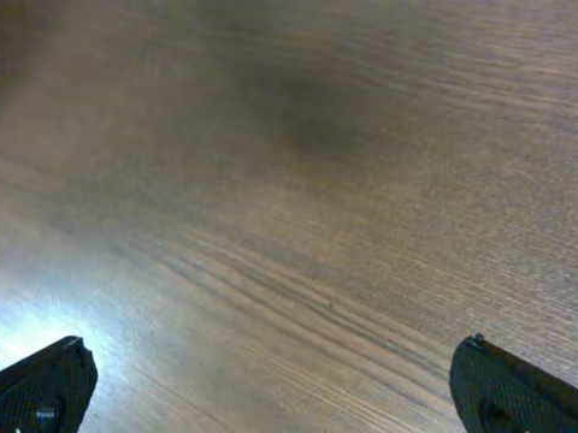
### What's the depth to the surface at (383, 33)?
0.265 meters

### Depth estimate for the surface at (375, 225), please.
0.242 meters

### distance the surface at (383, 33) and the surface at (153, 401)
0.291 meters

